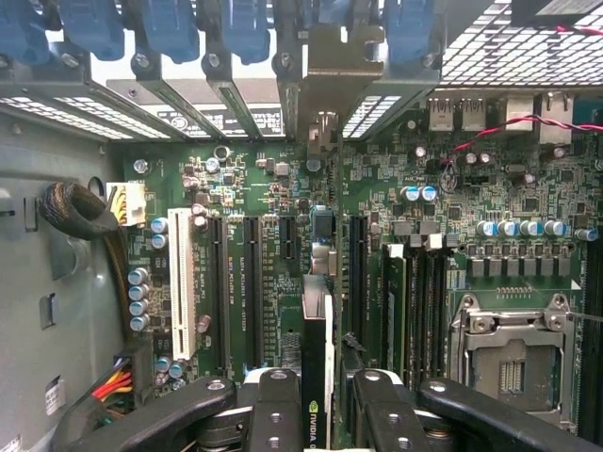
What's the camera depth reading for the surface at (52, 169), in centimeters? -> 16.3
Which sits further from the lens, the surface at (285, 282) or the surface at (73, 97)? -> surface at (285, 282)
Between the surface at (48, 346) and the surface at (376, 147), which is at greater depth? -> surface at (376, 147)
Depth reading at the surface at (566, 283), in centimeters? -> 22.3
